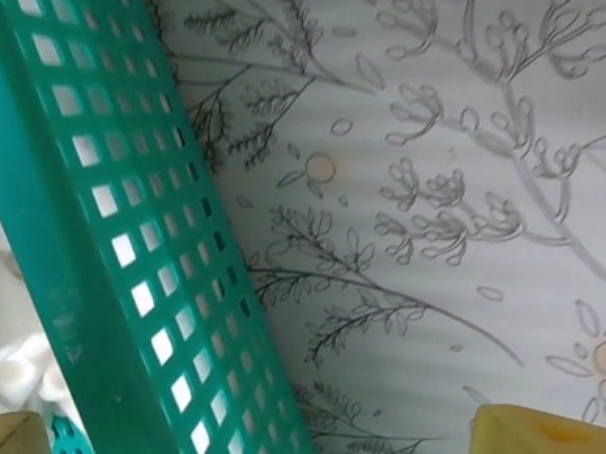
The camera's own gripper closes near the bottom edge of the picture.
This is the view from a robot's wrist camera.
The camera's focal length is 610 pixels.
**Say whether the arm needs to shift left or right to align with the teal basket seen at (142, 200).**
Left, I think.

**Along the approach axis only, how far from the fingertips to the teal basket?**
I'd say 6.1 centimeters.

